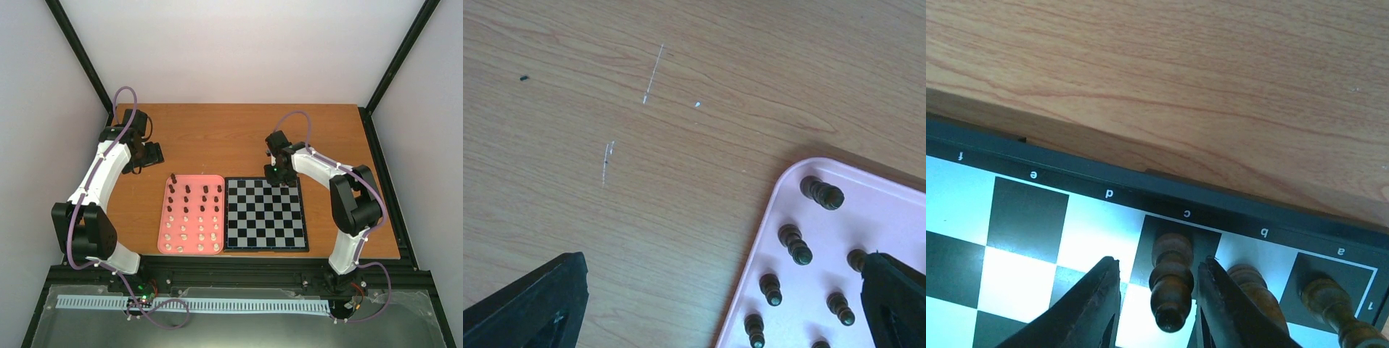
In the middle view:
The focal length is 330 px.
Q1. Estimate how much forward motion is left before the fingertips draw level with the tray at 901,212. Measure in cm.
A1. 14

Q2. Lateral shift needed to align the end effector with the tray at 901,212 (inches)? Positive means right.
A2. 5

